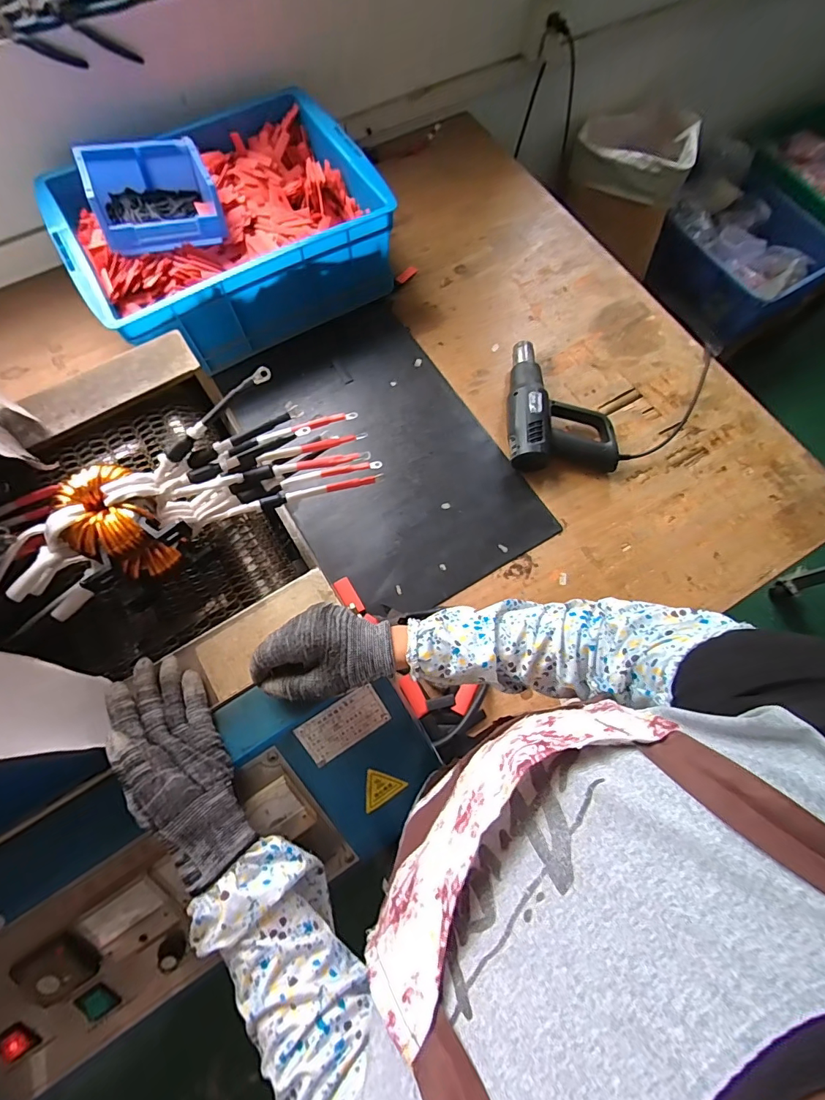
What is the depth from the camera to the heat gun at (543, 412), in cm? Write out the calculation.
Edge pixels: (528, 342), (528, 471)
Actual size parallel to the image plane ~ 22.5 cm
Apparent size = 471 - 342 = 129 px
Focal length ~ 450 px
Depth = focal length * actual size / apparent size = 450 * 22.5 / 129 = 78.5 cm
